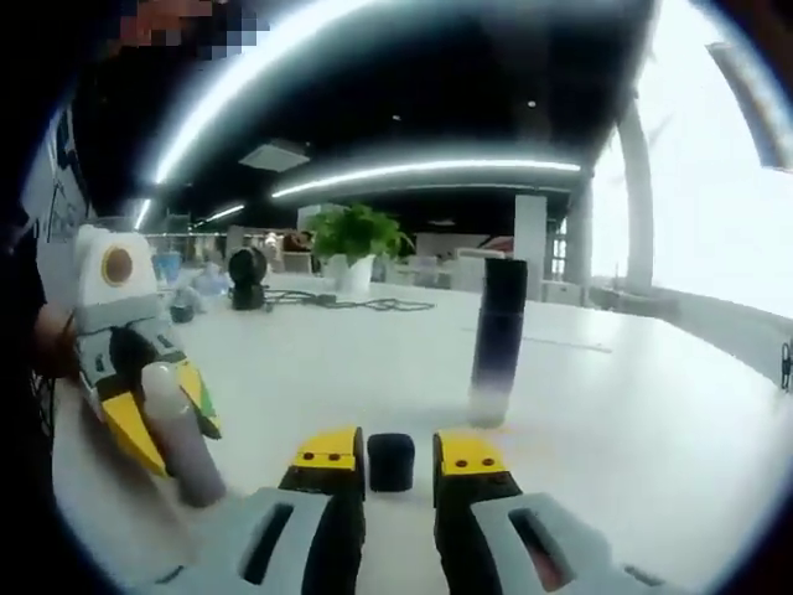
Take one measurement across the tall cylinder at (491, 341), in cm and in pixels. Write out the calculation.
Actual size ~ 3.2 cm
Opposite edges: (475, 339), (520, 345)
Size in the image = sqrt((520 - 475)**2 + (345 - 339)**2) = 45 px
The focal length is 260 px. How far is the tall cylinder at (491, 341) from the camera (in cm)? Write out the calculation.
Distance from the camera = focal length * actual size / size in the image = 260 * 3.2 / 45 = 18.5 cm
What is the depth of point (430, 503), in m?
0.106
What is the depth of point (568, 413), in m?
0.179
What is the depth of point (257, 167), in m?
3.399
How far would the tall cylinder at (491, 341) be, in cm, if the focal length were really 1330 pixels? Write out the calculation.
Distance from the camera = focal length * actual size / size in the image = 1330 * 3.2 / 45 = 94.6 cm
